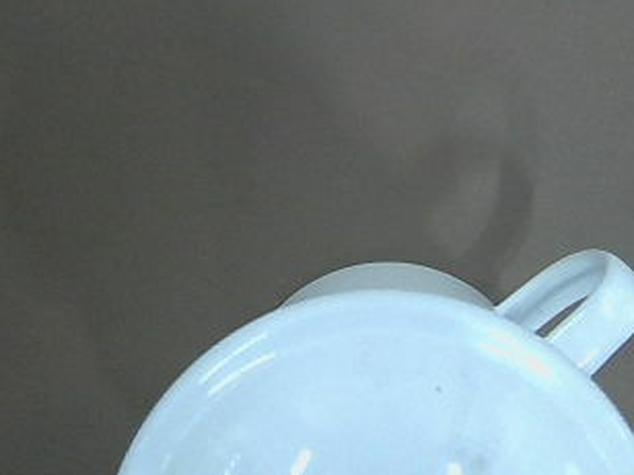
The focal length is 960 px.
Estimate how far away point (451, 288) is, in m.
0.302
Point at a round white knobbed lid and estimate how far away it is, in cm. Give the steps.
Position in the image: (379, 434)
Endpoints: (147, 419), (622, 419)
Apparent span = 622 − 147 = 475 px
Physical span ≈ 9.2 cm
Depth = focal length × physical span / apparent span = 960 × 9.2 / 475 = 18.6 cm
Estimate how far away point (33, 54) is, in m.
0.312
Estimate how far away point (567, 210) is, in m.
0.311
